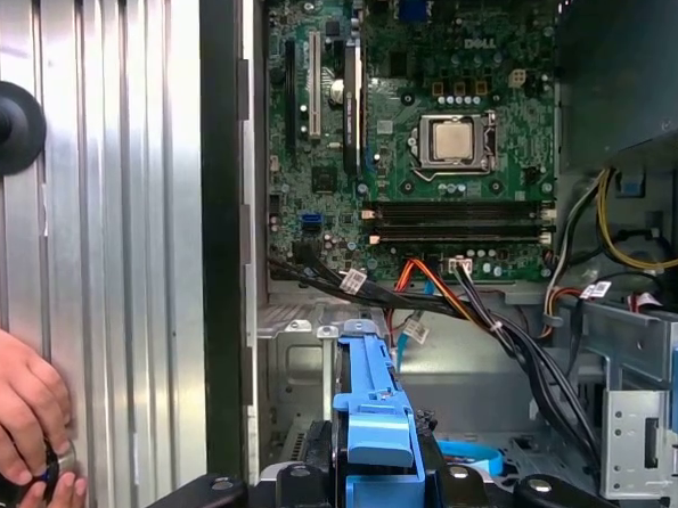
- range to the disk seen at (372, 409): 14.3cm
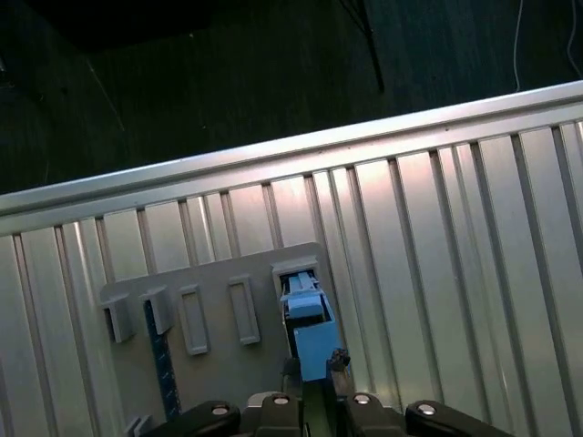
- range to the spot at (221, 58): 116.2cm
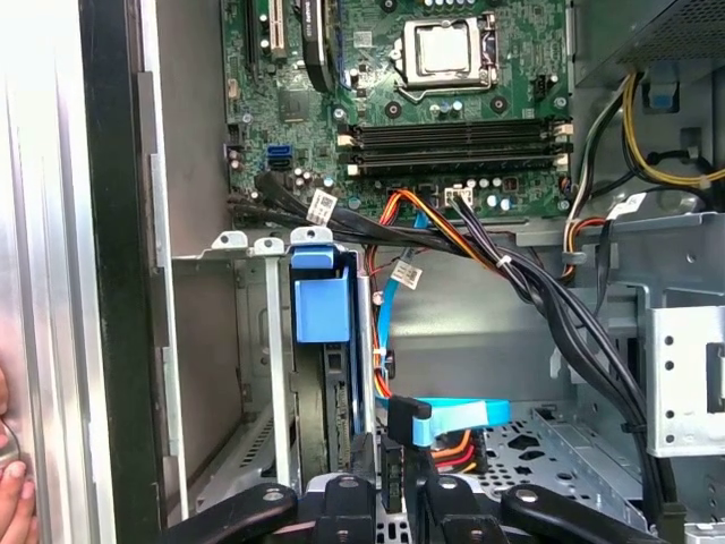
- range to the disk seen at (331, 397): 19.4cm
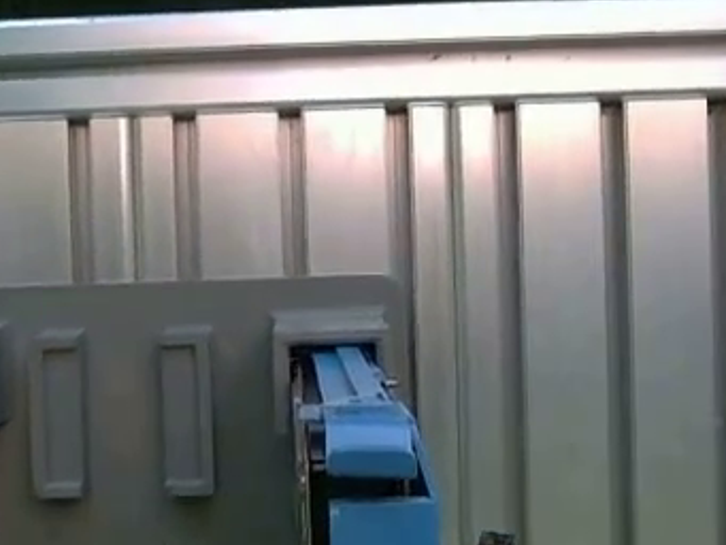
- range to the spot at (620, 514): 33.0cm
